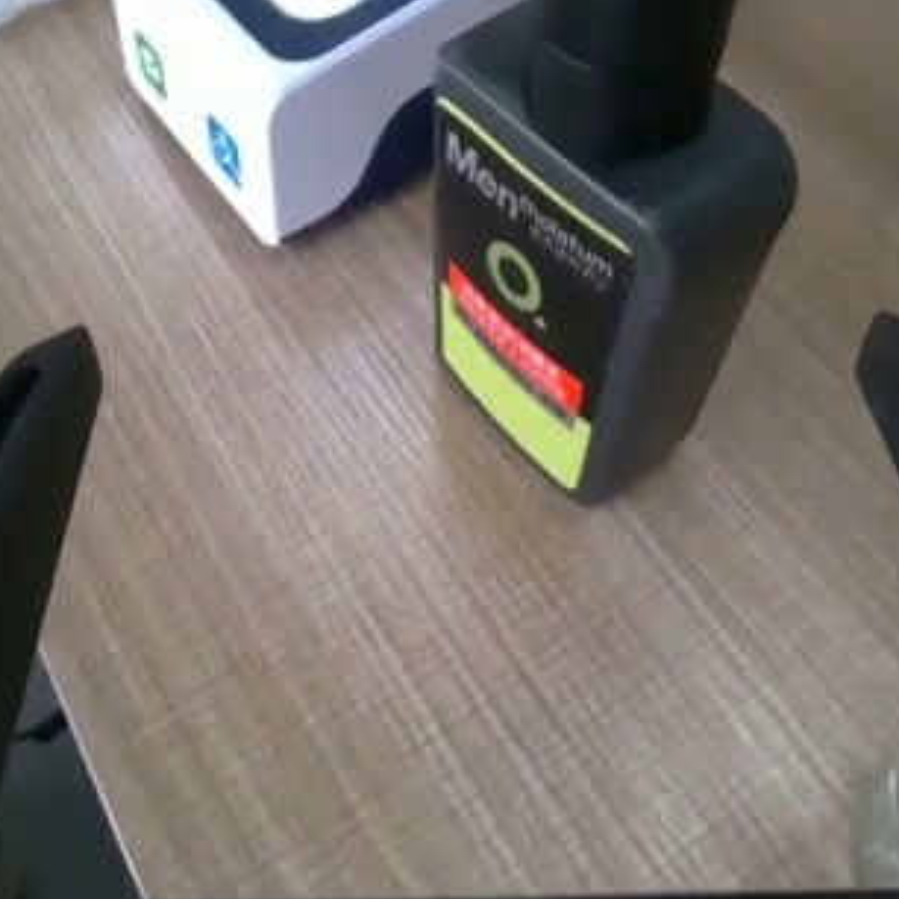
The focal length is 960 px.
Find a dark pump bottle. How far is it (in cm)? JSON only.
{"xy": [615, 168], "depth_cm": 16.0}
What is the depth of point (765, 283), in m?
0.255
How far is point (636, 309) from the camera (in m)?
0.168
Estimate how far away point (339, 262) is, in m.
0.266
